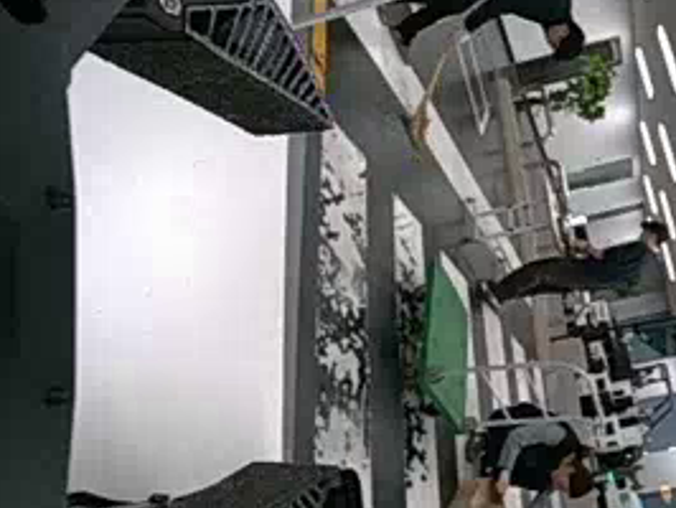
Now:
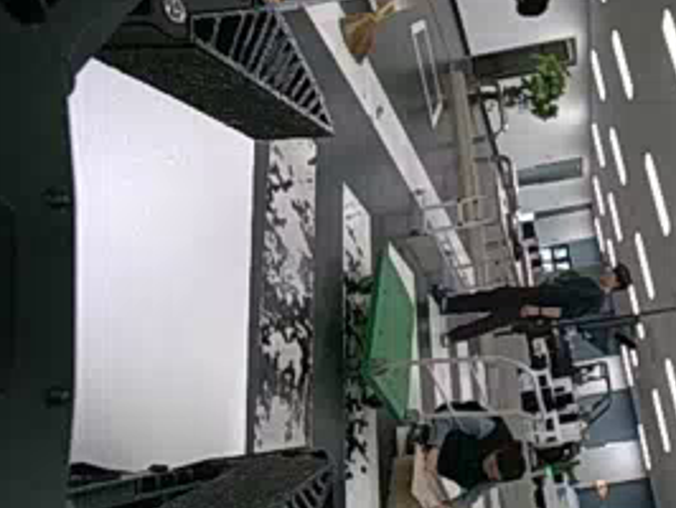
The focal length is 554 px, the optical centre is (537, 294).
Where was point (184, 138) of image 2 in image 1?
[211, 144]
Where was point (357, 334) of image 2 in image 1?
[412, 342]
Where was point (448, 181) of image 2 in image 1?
[498, 188]
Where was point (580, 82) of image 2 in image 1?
[626, 81]
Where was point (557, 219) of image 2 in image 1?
[609, 221]
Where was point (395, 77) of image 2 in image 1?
[440, 87]
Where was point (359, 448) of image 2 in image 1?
[418, 456]
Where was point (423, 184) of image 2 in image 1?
[473, 191]
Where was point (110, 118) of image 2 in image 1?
[130, 124]
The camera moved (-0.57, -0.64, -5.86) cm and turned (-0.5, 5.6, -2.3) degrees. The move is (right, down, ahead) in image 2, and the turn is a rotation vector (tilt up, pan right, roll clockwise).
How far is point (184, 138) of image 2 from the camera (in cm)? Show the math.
Match in image 1: (211, 144)
Lens distortion: small
With the camera's turn undone = (211, 144) rotated by (0.5, -5.6, 2.3) degrees = (139, 114)
Parallax in x = 139 − 184 = -45 px
Pixels from centre = 139 − 537 = -398 px
Depth = (focal length × move right − pixels from centre × move ahead) ÷ parallax = (554 × (-0.57) − (-398) × (-5.86)) ÷ (-45) = (-315.78 − 2332.28) ÷ (-45) = -2648.06 ÷ (-45) = 58.8 cm
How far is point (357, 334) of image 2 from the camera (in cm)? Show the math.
Match in image 1: (412, 342)
Lens distortion: small
With the camera's turn undone = (412, 342) rotated by (0.5, -5.6, 2.3) degrees = (352, 332)
Parallax in x = 352 − 357 = -5 px, too small to triangulate
Depth by eye ≈ 298.0 cm
